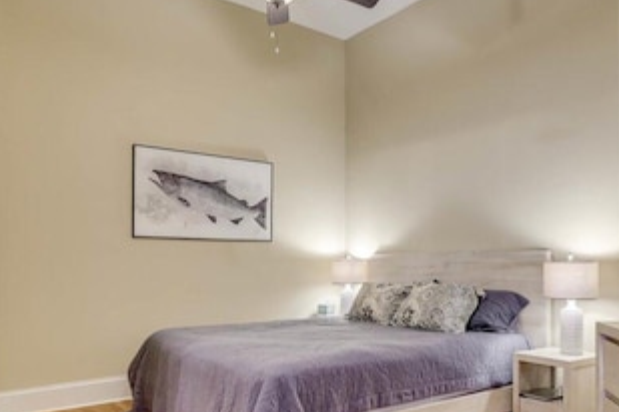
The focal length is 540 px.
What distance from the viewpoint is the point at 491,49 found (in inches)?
165

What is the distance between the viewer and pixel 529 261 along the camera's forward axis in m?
3.62

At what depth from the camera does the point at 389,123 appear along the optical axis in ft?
17.3

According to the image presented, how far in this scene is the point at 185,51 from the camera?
16.4 ft

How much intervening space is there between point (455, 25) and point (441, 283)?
7.16ft

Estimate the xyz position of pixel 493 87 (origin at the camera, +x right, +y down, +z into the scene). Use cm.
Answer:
(146, -93, 415)

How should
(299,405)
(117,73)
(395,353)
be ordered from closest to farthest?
(299,405) → (395,353) → (117,73)

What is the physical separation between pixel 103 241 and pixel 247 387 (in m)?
2.46

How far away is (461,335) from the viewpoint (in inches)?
131

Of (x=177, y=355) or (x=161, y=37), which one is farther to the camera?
(x=161, y=37)

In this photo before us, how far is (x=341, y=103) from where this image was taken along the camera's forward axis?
232 inches

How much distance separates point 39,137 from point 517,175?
3484 mm

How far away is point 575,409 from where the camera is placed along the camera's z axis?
109 inches

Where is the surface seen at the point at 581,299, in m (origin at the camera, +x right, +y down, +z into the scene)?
(1.69, 0.57, 3.07)

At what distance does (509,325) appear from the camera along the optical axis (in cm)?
353

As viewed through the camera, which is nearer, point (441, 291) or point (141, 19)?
point (441, 291)

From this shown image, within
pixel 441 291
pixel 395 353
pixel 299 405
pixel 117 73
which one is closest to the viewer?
pixel 299 405

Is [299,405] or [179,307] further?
[179,307]

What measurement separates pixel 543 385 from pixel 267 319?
106 inches

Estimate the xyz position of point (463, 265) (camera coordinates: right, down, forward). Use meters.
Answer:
(1.26, 0.48, 4.20)

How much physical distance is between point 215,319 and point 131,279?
767 millimetres

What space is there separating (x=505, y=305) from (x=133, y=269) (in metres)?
2.92

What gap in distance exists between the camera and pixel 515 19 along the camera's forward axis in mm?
3998
